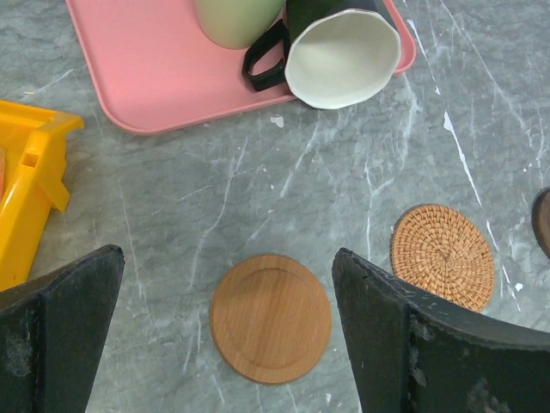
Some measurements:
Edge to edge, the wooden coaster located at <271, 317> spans 3.6 inches.
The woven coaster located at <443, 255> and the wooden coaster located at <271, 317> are 6.4 inches apart.
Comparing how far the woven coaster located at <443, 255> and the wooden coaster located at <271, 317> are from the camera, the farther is the woven coaster.
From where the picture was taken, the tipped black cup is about 12.3 inches away.
